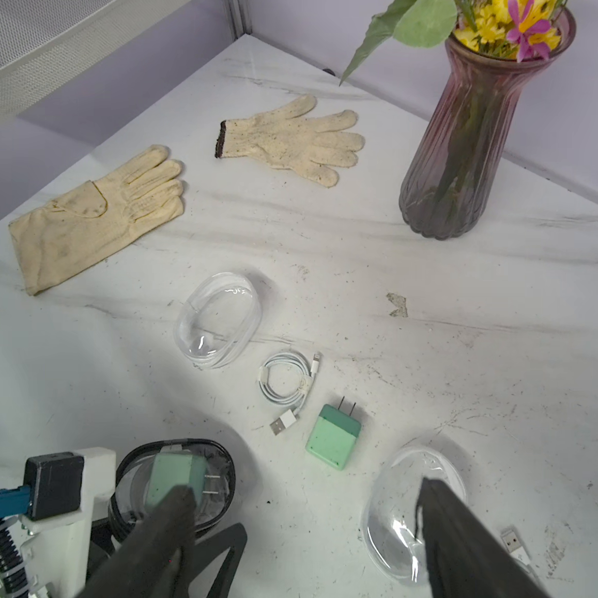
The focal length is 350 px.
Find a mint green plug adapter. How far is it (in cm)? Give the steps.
Location: (334, 435)
Edges: (313, 427), (354, 446)
Size in the image = sqrt((354 - 313)^2 + (446 - 427)^2) = 45 px
Actual size: about 4.2 cm
Depth = focal length * actual size / size in the image = 350 * 4.2 / 45 = 32.7 cm
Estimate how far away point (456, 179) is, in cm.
37.7
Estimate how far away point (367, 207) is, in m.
0.477
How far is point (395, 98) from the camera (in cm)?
57.1
